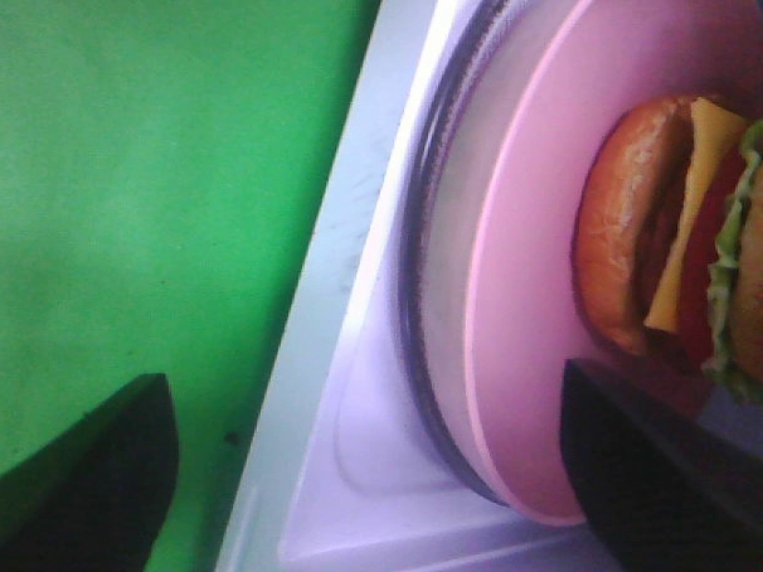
* **gripper lateral delta to the burger at (669, 228) (cm):** 10.6 right
* **fingertips to the pink plate at (618, 37) (cm):** 17.6
